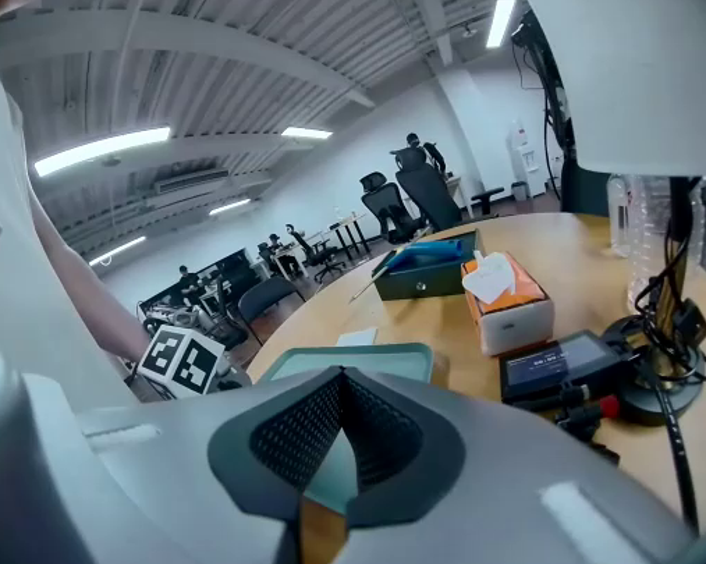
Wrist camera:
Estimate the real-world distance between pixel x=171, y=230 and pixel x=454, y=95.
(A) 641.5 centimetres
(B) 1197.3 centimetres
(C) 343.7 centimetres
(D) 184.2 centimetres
(A) 641.5 centimetres
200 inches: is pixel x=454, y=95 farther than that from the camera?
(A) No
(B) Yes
(A) No
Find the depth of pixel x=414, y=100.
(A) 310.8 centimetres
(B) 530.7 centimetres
(A) 310.8 centimetres
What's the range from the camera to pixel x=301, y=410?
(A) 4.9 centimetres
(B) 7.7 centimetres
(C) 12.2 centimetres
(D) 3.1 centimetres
(B) 7.7 centimetres
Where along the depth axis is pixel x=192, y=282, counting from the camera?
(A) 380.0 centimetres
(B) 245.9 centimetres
(A) 380.0 centimetres
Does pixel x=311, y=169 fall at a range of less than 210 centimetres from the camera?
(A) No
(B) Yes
(A) No
